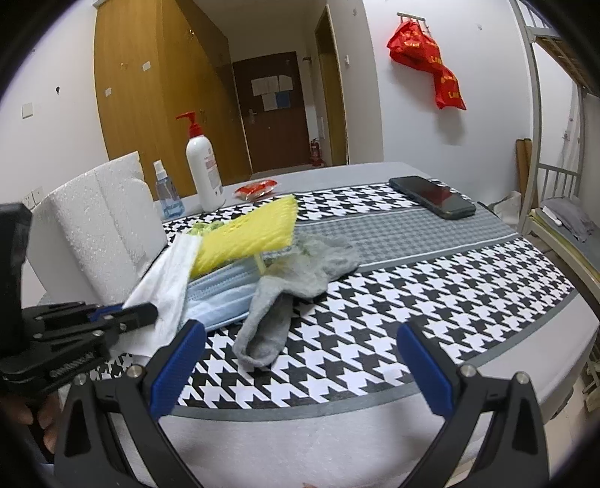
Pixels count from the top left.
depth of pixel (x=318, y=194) The depth is 39.9 cm.
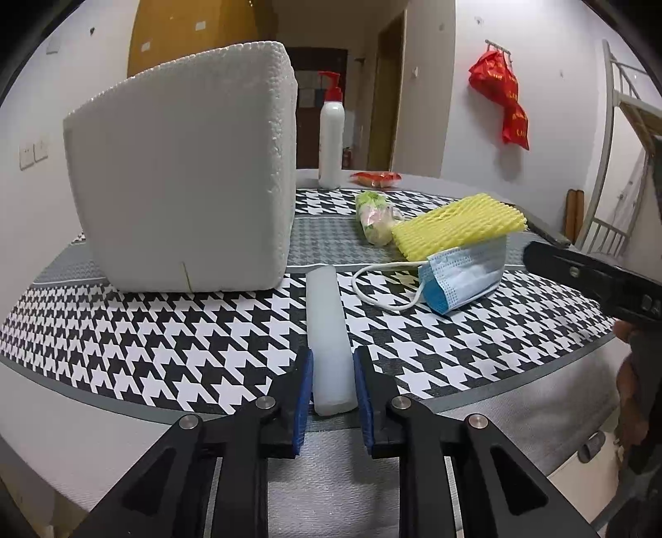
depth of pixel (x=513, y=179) The depth is 126.9 cm.
